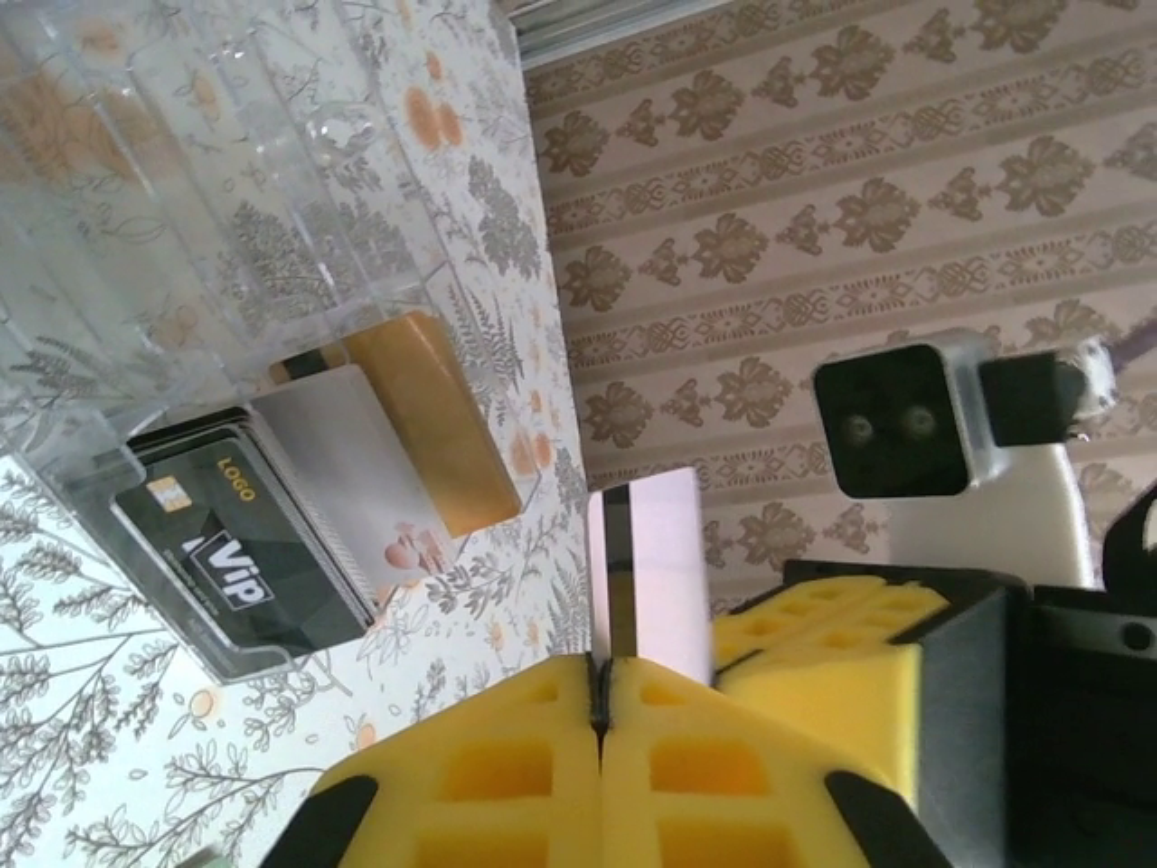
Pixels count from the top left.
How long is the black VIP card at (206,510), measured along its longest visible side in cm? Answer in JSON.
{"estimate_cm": 8.8}
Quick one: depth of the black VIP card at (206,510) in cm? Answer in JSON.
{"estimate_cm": 21.2}
